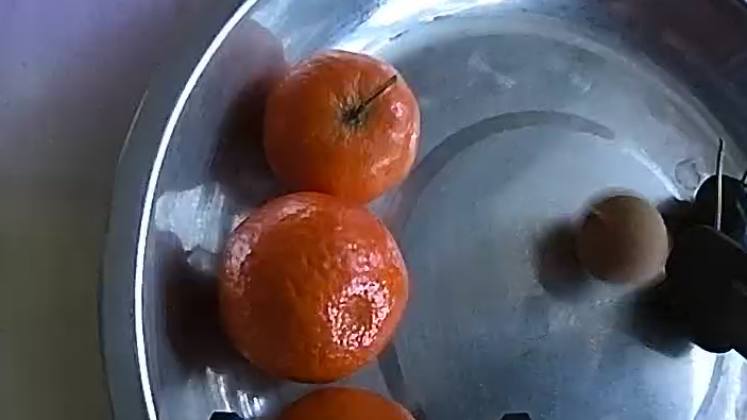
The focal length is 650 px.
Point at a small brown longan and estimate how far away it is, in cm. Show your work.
Position in the image: (620, 236)
Endpoints: (622, 192), (622, 283)
Span in pixels = 283 - 192 = 91 px
Real span ≈ 2.5 cm
Distance = focal length * real span / span in pixels = 650 * 2.5 / 91 = 17.9 cm
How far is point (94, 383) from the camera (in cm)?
14.1
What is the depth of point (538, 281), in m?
0.174
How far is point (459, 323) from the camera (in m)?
0.166
